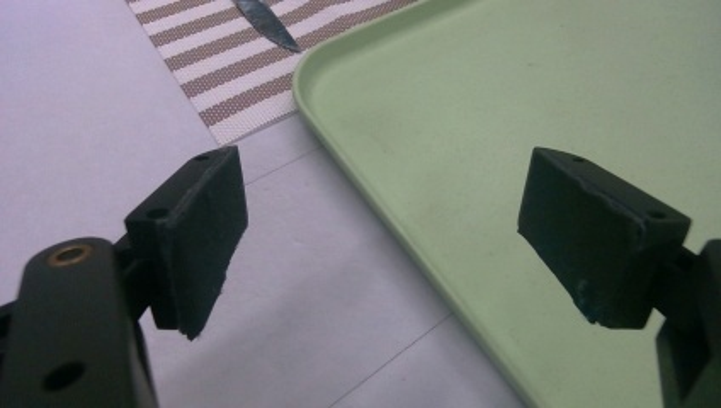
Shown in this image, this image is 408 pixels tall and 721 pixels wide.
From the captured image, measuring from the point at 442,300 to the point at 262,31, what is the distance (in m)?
0.175

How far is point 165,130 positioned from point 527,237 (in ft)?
0.537

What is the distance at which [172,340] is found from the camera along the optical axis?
0.127 metres

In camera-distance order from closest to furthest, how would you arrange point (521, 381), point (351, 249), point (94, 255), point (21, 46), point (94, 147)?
point (94, 255), point (521, 381), point (351, 249), point (94, 147), point (21, 46)

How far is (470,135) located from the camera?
16.7cm

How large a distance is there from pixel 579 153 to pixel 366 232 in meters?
0.103

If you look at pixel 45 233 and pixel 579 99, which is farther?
pixel 579 99

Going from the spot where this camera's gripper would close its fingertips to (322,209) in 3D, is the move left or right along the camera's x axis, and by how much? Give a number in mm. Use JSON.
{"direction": "left", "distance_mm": 21}

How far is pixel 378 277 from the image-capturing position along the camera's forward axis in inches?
5.61

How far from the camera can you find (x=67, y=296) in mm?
57

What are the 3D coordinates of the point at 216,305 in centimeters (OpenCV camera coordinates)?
(-5.3, 3.7, 13.5)

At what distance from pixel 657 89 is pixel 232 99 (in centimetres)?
21.6

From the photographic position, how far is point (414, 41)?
200 millimetres

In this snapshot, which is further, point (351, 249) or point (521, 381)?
point (351, 249)

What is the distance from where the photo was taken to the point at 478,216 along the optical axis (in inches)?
5.82

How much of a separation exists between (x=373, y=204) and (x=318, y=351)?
58 millimetres

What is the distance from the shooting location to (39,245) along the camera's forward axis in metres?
0.148

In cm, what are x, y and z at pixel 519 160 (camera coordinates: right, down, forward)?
(6.9, -1.9, 16.1)

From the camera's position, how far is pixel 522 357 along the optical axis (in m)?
0.130

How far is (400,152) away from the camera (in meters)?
0.165

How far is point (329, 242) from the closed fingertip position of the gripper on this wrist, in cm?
4.9

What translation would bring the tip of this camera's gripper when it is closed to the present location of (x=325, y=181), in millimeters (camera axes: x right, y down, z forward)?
(-20, -5, 54)

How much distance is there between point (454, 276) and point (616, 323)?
0.067 m

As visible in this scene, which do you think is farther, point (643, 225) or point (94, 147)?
point (94, 147)

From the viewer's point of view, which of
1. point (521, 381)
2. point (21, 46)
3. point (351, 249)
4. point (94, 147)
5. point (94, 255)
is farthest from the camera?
point (21, 46)

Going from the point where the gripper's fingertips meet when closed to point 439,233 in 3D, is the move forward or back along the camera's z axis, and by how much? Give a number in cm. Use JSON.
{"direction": "forward", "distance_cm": 3.8}

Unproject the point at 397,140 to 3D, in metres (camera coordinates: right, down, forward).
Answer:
(0.017, -0.029, 0.168)
